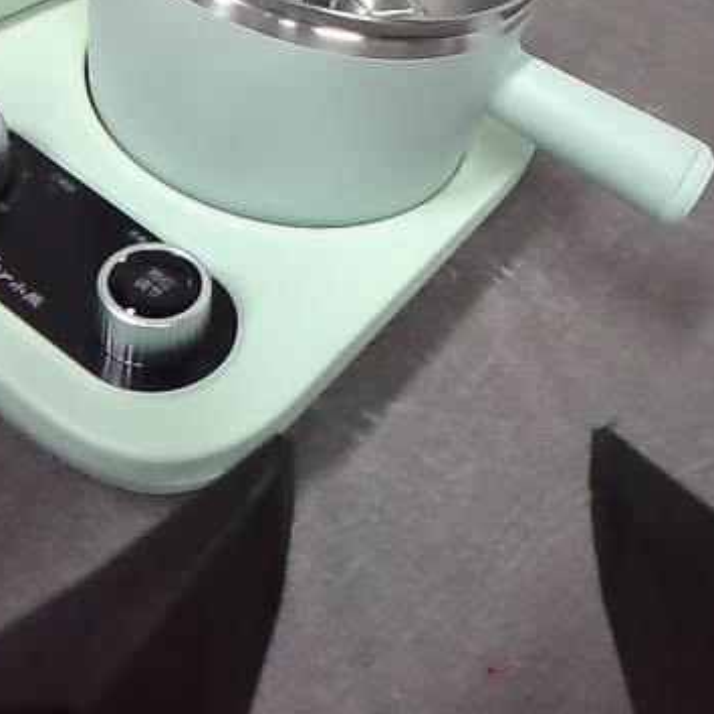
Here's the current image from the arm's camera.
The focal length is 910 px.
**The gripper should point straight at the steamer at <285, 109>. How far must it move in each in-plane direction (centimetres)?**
Left: 4.9 centimetres, up: 0.8 centimetres

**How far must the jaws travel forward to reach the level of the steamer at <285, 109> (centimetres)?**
17.8 centimetres

